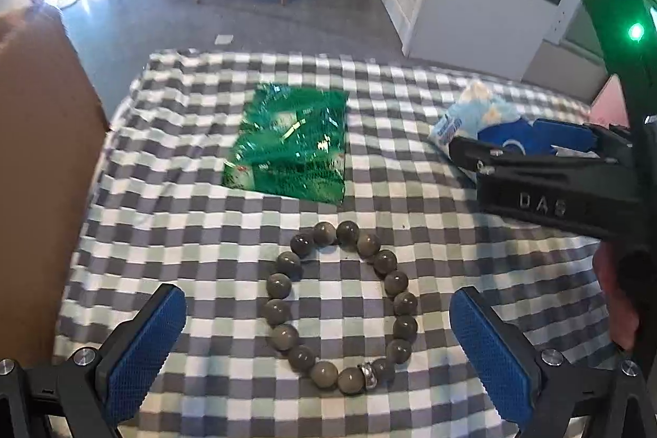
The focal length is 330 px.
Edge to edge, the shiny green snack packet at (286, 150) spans 2.5 inches.
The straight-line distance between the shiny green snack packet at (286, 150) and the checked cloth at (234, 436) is 5.8 inches.
